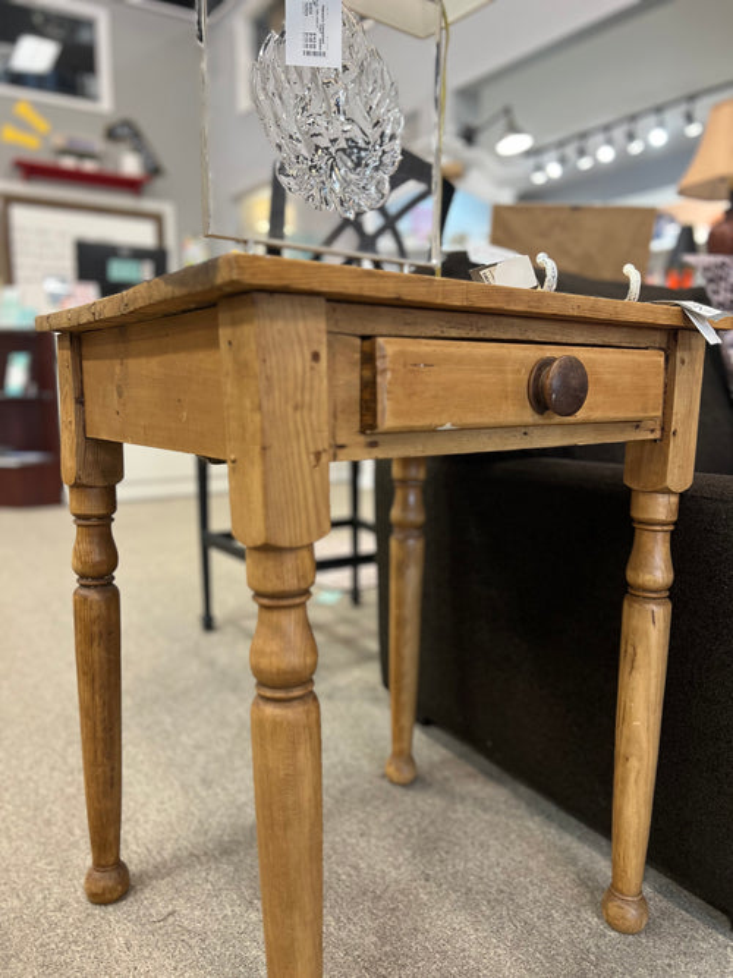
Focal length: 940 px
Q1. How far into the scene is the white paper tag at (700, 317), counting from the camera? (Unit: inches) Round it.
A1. Around 35 in.

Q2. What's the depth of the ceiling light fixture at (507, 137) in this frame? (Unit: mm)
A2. Close to 4894 mm.

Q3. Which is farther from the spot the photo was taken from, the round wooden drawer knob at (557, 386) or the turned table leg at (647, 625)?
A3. The turned table leg is farther.

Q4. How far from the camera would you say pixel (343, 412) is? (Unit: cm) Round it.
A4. Roughly 74 cm.

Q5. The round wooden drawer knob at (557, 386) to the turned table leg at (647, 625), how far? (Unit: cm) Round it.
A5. Close to 30 cm.

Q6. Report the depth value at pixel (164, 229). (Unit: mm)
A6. Its depth is about 5533 mm.

